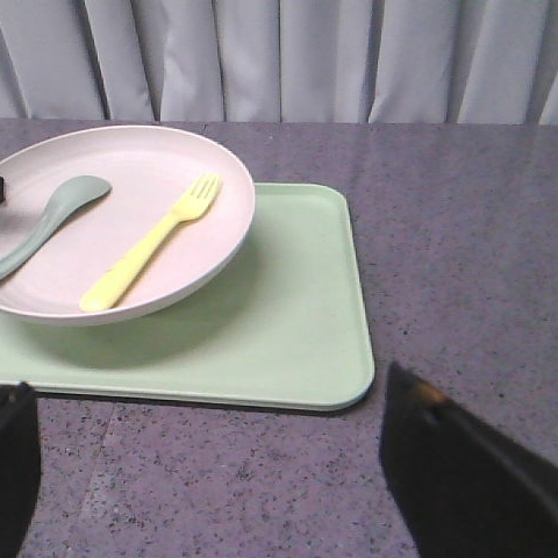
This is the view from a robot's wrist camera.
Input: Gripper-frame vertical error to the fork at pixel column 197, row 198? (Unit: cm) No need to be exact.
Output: Down 4 cm
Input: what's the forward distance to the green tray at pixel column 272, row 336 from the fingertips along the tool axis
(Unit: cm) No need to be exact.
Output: 26 cm
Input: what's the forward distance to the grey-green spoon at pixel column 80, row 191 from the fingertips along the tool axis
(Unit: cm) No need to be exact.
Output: 38 cm
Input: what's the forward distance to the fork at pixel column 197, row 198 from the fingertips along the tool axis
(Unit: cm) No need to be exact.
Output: 35 cm
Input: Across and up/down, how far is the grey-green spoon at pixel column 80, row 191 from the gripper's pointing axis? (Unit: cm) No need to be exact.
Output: Left 10 cm and down 4 cm
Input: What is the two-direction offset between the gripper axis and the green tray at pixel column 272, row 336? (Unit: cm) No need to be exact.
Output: Right 5 cm and down 11 cm
